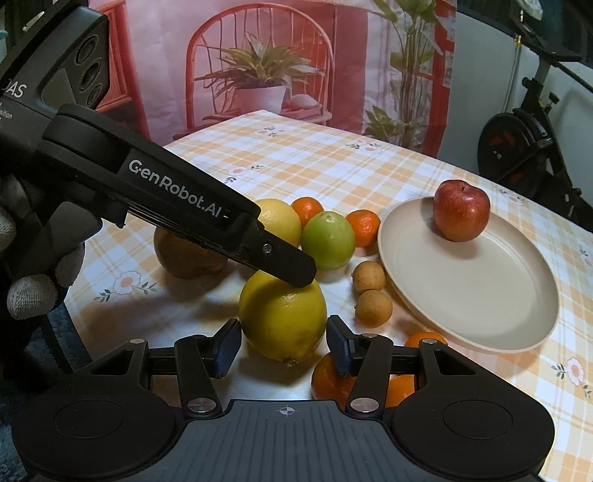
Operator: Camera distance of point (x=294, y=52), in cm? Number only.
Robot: 58.4
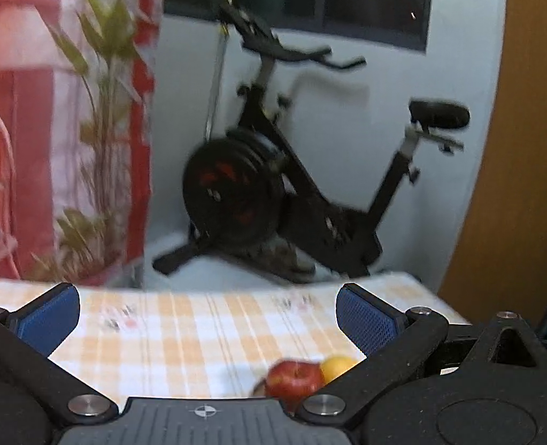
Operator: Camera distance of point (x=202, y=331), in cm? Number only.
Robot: 53.8
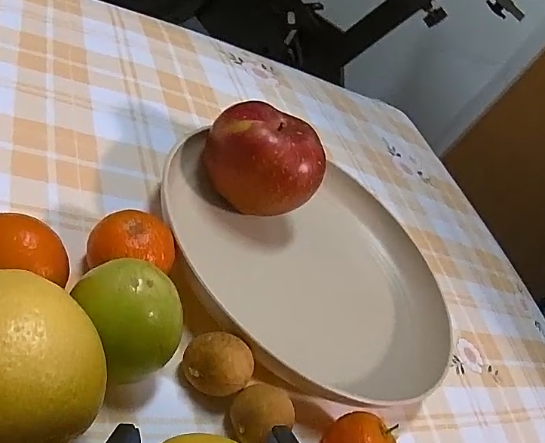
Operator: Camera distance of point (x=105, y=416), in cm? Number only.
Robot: 19.4
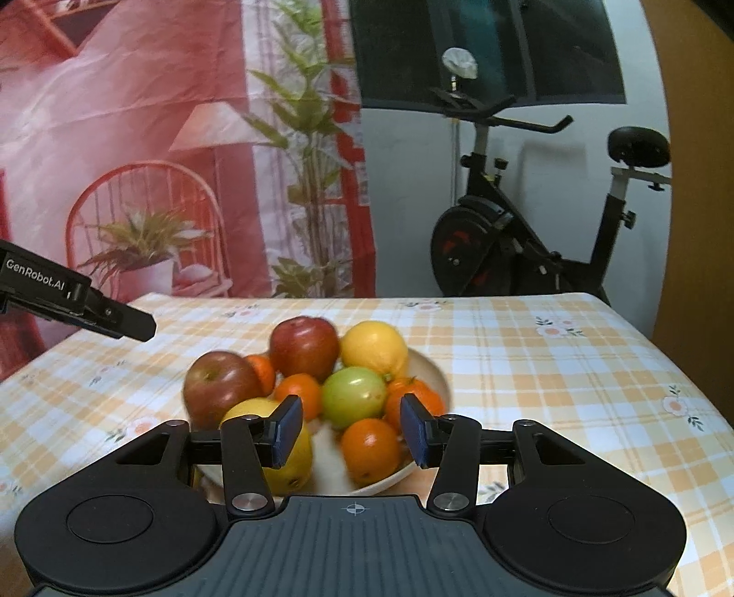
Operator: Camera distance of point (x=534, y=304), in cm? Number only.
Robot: 42.4
